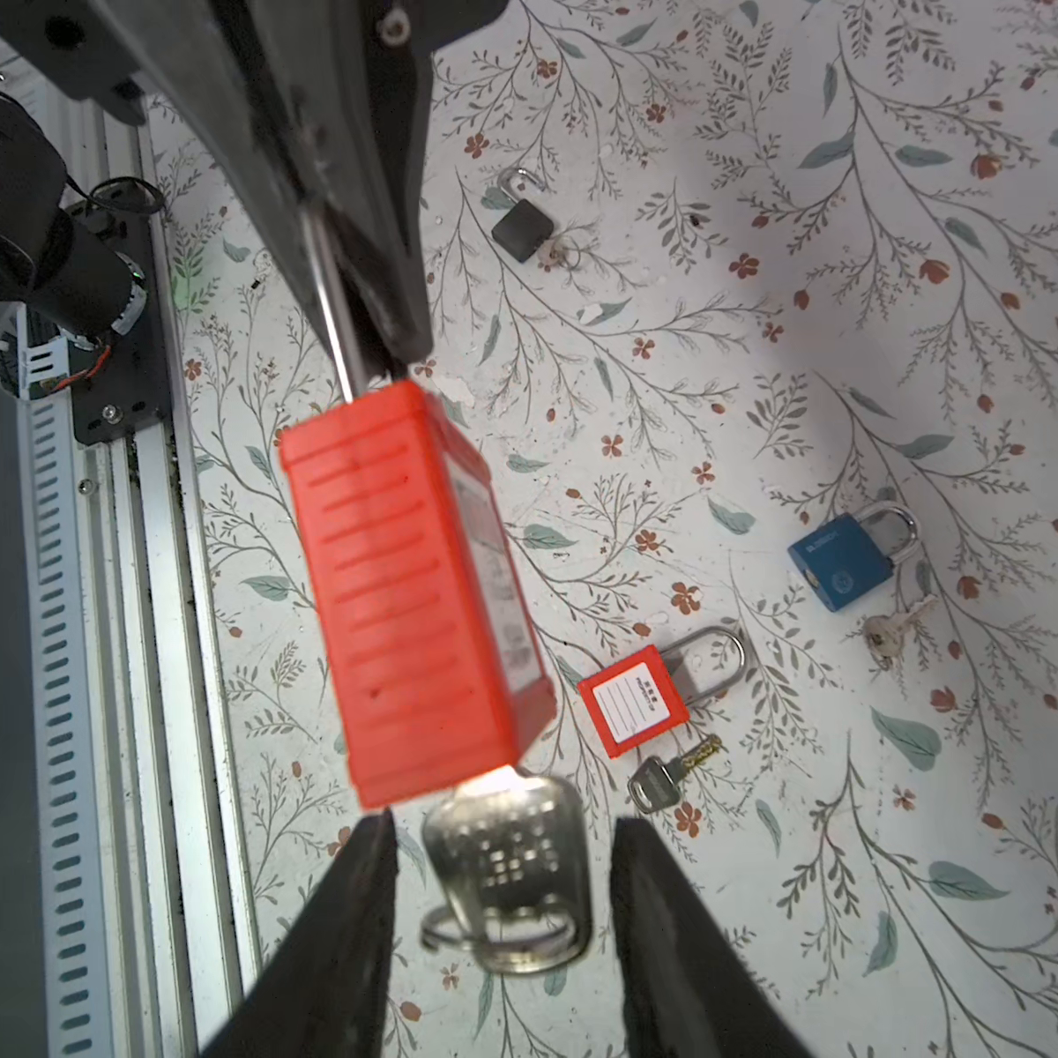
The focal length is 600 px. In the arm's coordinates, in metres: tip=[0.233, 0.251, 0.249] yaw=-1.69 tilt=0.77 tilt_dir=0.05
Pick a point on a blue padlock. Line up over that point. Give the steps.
Blue padlock: pixel (842, 558)
Going straight down, the gripper lands at: (498, 850)
Offset right in the picture ≈ 0.143 m
Offset up in the picture ≈ 0.086 m
Picture right, in the arm's axes = (cos(yaw), sin(yaw)) = (cos(-1.69), sin(-1.69)) = (-0.119, -0.993)
Picture up, in the arm's axes = (-sin(yaw), cos(yaw)) = (0.993, -0.119)
Move = offset right × picture right + offset up × picture up = 0.143 × (-0.119, -0.993) + 0.086 × (0.993, -0.119) = (0.068, -0.152) m
Target = tip + move = (0.233, 0.251) + (0.068, -0.152) = (0.301, 0.099) m
Length of the move = √(0.068² + (-0.152)²) = 0.167 m
Lined up before moving (within 0.02 m)? 0.167 ≥ 0.02, so no
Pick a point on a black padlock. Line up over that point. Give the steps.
Black padlock: pixel (520, 226)
Going straight down, the gripper lands at: (498, 850)
Offset right in the picture ≈ -0.021 m, after correcting for the viewing angle (in raw pixels, the point is right of the landing spot)
Offset up in the picture ≈ 0.301 m
Picture right, in the arm's axes = (cos(yaw), sin(yaw)) = (cos(-1.69), sin(-1.69)) = (-0.119, -0.993)
Picture up, in the arm's axes = (-sin(yaw), cos(yaw)) = (0.993, -0.119)
Move = offset right × picture right + offset up × picture up = -0.021 × (-0.119, -0.993) + 0.301 × (0.993, -0.119) = (0.301, -0.015) m
Target = tip + move = (0.233, 0.251) + (0.301, -0.015) = (0.534, 0.236) m
Length of the move = √(0.301² + (-0.015)²) = 0.301 m
Lined up before moving (within 0.02 m)? 0.301 ≥ 0.02, so no
